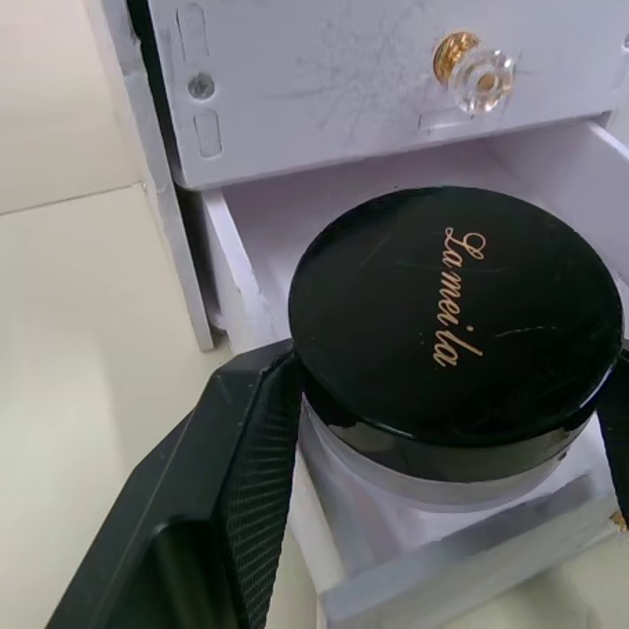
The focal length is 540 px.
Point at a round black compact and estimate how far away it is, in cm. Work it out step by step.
Pixel: (457, 324)
Opposite edges: (296, 348), (620, 321)
Apparent size = √((620 − 296)² + (348 − 321)²) = 325 px
True size ≈ 4.8 cm
Depth = focal length × true size ÷ apparent size = 540 × 4.8 ÷ 325 = 8.0 cm
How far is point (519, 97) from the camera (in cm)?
16.2
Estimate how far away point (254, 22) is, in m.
0.115
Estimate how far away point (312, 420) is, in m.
0.087
